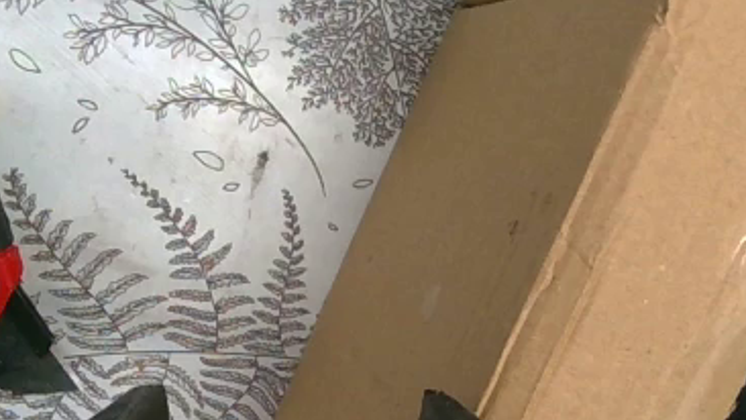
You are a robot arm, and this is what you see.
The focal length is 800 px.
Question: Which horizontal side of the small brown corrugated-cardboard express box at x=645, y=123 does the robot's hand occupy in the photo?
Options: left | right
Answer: left

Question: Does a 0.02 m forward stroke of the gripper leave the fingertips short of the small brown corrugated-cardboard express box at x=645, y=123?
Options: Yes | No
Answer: Yes

